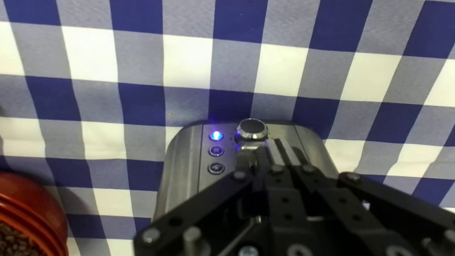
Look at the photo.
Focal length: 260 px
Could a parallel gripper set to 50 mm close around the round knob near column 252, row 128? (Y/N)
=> Y
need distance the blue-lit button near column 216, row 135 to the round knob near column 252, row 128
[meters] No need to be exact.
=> 0.03
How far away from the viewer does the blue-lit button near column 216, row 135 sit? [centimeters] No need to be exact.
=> 21
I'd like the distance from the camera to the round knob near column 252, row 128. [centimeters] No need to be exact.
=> 20
